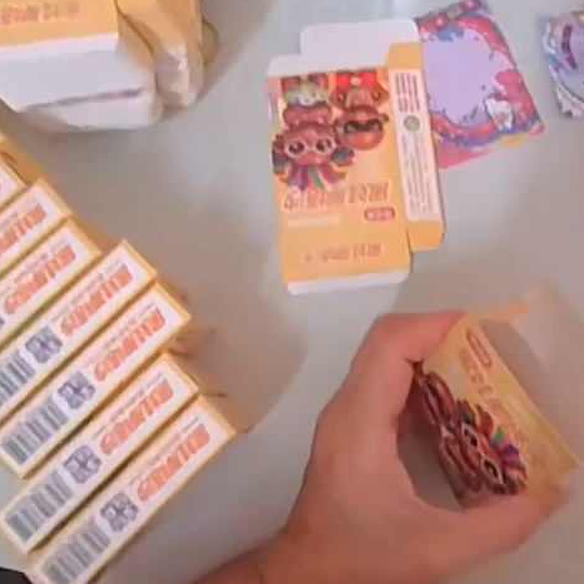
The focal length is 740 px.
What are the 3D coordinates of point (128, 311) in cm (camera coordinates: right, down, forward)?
(-6.5, 0.7, 30.7)

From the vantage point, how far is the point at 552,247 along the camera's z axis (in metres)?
0.362

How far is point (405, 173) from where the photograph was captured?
1.216 feet

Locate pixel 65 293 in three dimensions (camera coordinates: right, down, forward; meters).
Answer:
(-0.090, 0.000, 0.311)

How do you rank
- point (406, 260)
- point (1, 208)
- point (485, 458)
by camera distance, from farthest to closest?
point (406, 260), point (1, 208), point (485, 458)

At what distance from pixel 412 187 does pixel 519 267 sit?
0.223ft

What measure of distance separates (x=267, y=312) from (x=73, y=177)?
124 millimetres

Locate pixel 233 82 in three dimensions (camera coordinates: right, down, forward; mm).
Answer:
(-30, -112, 393)

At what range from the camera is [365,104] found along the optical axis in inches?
14.99

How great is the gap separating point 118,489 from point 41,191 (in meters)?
0.126

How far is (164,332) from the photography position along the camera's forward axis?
0.305m

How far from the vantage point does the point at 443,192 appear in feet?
1.214

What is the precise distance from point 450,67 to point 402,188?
75 millimetres

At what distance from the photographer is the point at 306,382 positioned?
1.188 ft

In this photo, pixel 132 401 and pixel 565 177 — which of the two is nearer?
pixel 132 401

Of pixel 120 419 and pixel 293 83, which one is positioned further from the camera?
pixel 293 83

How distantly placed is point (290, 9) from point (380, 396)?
0.230m

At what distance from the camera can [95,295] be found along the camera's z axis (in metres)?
0.309

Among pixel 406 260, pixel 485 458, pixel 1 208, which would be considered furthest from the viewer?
pixel 406 260

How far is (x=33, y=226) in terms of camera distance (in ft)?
1.041

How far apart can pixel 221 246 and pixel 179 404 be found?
10.4cm

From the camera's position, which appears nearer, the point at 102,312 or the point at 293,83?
the point at 102,312

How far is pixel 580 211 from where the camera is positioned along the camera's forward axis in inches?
14.32
